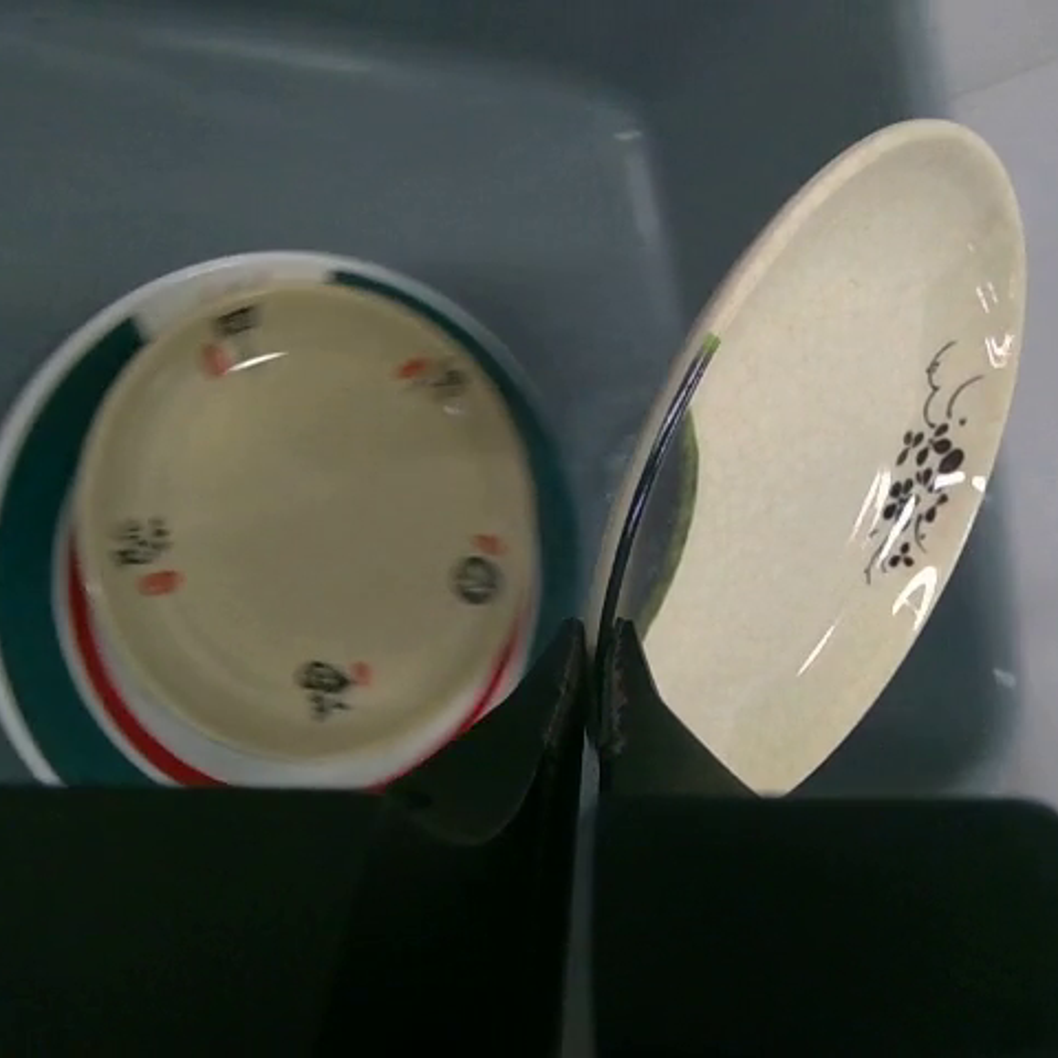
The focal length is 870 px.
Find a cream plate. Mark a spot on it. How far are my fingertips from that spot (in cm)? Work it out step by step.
Where the fingertips would meet: pixel (597, 634), depth ~ 14.9 cm
Cream plate: pixel (307, 494), depth ~ 28.1 cm
Ahead = object depth - fingertip depth = 28.1 - 14.9 = 13.2 cm
Right of the fingertips ~ -10.0 cm
Down from the fingertips ~ -3.0 cm
Total distance = sqrt(ahead**2 + right**2 + down**2) = sqrt(13.2**2 + (-10.0)**2 + (-3.0)**2) = 16.8 cm
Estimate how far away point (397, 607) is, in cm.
30.2
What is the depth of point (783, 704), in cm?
21.6
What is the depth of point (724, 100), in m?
0.38
